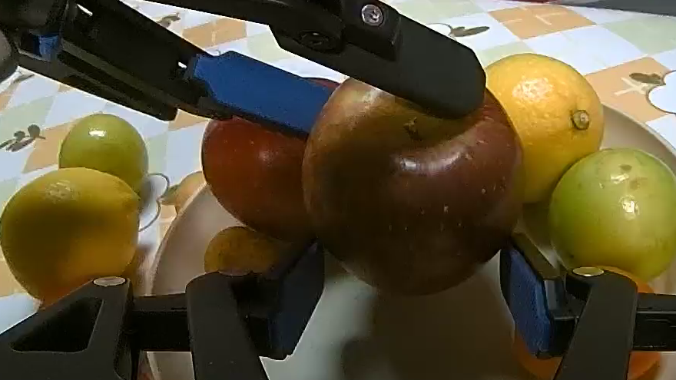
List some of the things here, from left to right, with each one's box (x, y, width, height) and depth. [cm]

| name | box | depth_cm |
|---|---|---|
| green lime | [58, 114, 89, 79] | 24.2 |
| yellow lemon | [204, 226, 89, 47] | 18.9 |
| yellow lemon | [486, 54, 118, 149] | 18.1 |

